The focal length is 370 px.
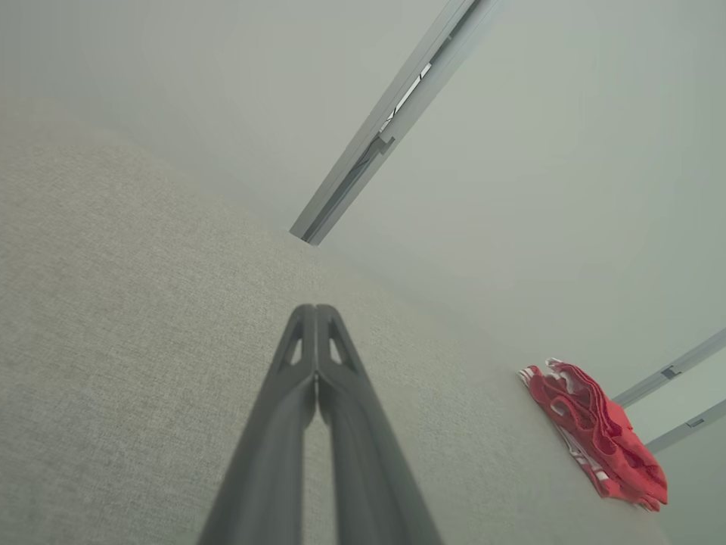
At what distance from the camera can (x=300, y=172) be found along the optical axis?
687mm

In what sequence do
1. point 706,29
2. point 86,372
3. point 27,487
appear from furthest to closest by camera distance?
point 706,29
point 86,372
point 27,487

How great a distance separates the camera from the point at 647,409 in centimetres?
110.4

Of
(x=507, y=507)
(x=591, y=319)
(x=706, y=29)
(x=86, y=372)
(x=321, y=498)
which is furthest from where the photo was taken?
(x=591, y=319)

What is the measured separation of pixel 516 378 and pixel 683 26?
622 mm

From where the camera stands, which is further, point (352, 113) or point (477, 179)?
point (477, 179)

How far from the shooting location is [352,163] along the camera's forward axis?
695mm

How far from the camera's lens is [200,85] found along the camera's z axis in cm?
57.6

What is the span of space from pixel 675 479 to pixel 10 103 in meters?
1.473

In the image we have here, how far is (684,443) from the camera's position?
40.18 inches

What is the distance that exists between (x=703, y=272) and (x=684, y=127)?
14.94 inches

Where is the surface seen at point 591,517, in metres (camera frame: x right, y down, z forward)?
(0.233, 0.251, 0.405)

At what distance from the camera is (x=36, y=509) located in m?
0.129

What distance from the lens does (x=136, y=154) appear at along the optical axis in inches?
14.16

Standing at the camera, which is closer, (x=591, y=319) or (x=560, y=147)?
(x=560, y=147)

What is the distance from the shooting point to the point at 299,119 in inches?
24.90

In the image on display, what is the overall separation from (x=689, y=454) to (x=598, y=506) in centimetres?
81.9

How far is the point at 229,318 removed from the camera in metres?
0.265

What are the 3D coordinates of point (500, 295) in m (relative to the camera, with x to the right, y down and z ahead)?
(0.310, 0.053, 0.894)

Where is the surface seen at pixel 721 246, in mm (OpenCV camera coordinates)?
(774, -57, 863)

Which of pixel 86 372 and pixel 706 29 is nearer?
pixel 86 372

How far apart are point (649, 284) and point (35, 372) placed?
1101 mm

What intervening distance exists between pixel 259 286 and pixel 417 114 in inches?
19.22
